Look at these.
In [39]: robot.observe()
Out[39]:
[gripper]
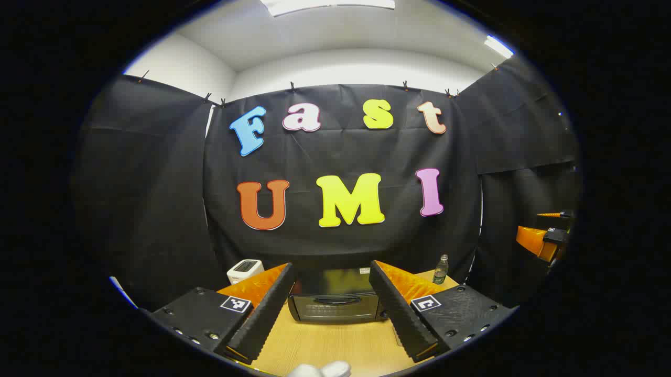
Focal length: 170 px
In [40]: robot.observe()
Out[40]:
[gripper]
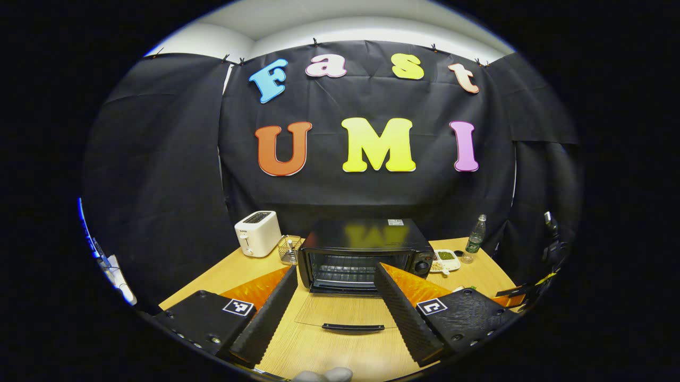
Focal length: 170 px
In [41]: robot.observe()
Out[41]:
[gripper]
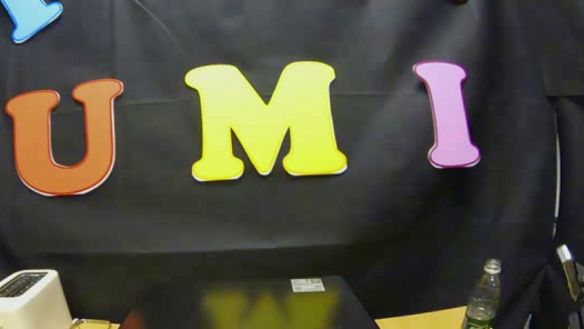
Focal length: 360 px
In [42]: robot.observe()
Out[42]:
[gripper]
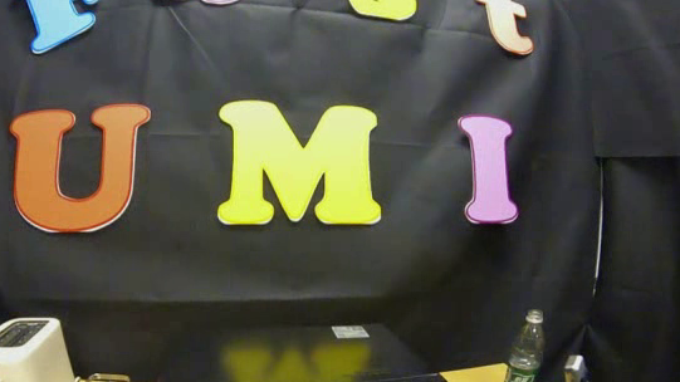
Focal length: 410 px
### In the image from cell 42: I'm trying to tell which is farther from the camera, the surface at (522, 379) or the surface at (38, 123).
the surface at (38, 123)

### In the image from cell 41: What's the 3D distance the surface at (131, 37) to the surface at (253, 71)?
285 mm

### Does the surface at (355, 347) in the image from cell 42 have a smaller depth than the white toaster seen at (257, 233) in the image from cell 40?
yes

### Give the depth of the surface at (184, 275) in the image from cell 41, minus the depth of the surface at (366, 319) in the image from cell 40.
375 mm

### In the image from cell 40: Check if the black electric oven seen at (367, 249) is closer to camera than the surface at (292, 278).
no

